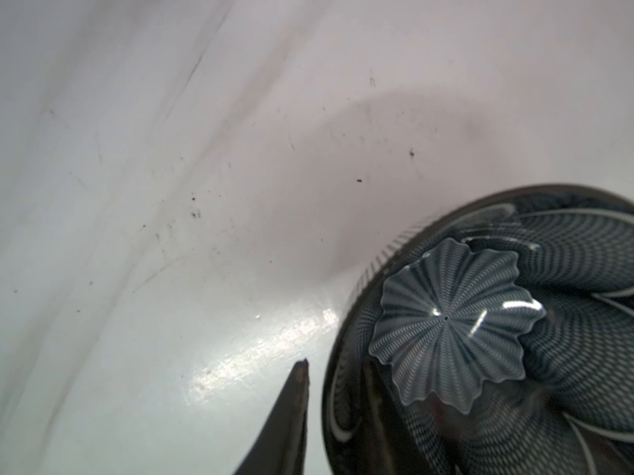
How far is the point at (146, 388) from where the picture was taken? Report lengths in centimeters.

Around 13.9 cm.

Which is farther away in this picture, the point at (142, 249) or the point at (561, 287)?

The point at (142, 249).

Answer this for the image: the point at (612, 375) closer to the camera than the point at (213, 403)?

Yes.

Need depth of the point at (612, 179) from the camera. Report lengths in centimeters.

Around 11.7 cm.

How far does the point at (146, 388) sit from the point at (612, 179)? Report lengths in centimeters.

Around 24.4 cm.

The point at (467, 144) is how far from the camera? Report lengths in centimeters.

Around 11.3 cm.

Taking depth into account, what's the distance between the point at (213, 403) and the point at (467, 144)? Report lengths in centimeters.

Around 17.0 cm.

